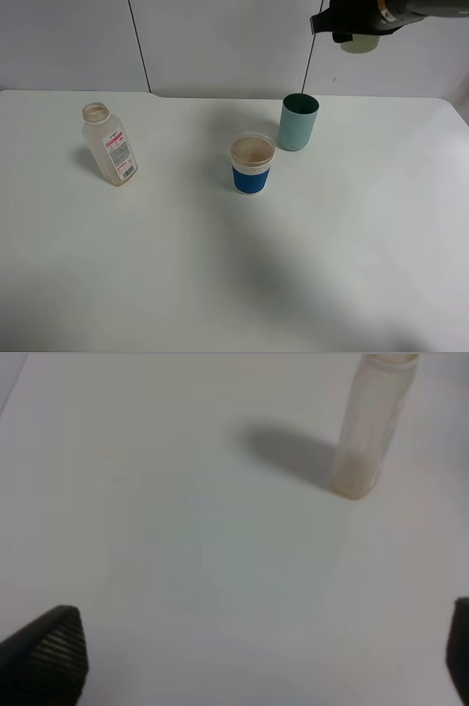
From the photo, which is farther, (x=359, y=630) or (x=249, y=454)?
(x=249, y=454)

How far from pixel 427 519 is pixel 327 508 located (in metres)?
0.083

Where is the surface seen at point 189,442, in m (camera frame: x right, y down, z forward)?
(-0.045, -0.085, 0.451)

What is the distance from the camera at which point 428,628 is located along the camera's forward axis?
31.8 cm

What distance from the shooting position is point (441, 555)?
358 mm

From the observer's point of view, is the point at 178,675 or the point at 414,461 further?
the point at 414,461

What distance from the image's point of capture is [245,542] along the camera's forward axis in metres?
0.371

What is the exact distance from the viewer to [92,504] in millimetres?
401

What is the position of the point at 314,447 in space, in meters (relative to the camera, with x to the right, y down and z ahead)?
(0.080, -0.079, 0.443)

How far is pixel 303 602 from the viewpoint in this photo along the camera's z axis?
0.333 meters

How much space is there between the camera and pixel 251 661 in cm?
30.5

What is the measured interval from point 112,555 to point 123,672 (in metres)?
0.100

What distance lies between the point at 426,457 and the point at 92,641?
340 mm

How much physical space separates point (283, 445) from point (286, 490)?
0.062m

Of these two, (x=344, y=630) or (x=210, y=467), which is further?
(x=210, y=467)

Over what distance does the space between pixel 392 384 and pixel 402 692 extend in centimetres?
20.5

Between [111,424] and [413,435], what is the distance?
12.24 inches

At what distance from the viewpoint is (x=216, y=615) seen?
1.076 feet

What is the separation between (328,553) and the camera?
361mm

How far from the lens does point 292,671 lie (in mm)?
300

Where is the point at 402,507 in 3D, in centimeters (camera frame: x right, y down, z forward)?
(14.7, -1.7, 39.1)
